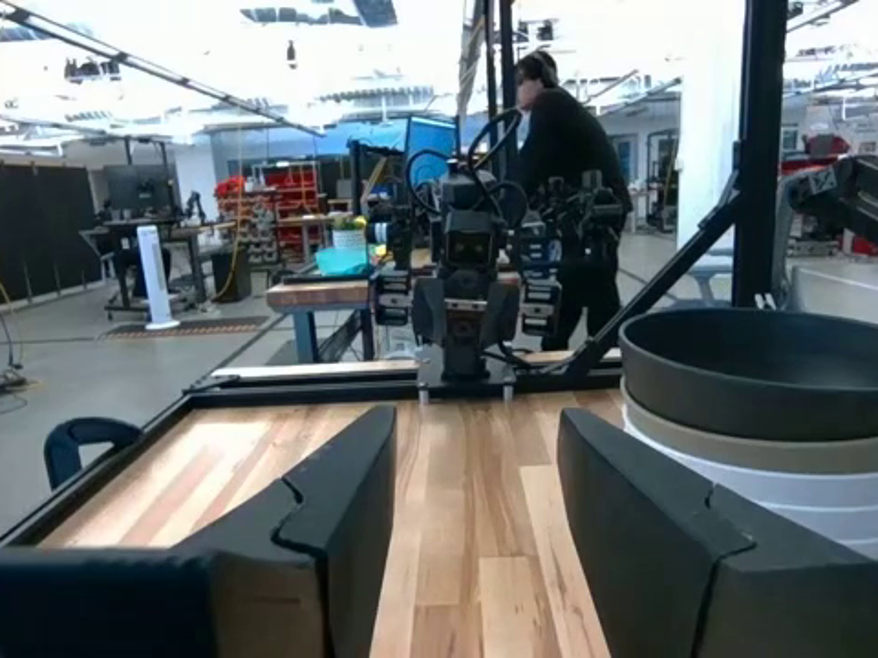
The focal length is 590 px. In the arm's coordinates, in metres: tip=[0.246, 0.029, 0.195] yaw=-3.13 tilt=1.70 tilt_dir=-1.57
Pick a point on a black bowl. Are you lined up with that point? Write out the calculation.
Black bowl: at (792, 366)
Going straight down, the gripper lands: below the image
Gap right in the image ≈ 0.194 m
Gap up in the image ≈ 0.230 m
Image right, in the arm's axes = (cos(yaw), sin(yaw)) = (cos(-3.13), sin(-3.13)) = (-1.000, -0.012)
Image up, in the arm's axes = (-sin(yaw), cos(yaw)) = (0.012, -1.000)
Move = gap right × image right + gap up × image up = 0.194 × (-1.000, -0.012) + 0.230 × (0.012, -1.000) = (-0.191, -0.232) m
Target = tip + move = (0.246, 0.029) + (-0.191, -0.232) = (0.055, -0.203) m
Distance to move = √((-0.191)² + (-0.232)²) = 0.301 m
Lined up (within 0.02 m)? 0.301 ≥ 0.02, so no
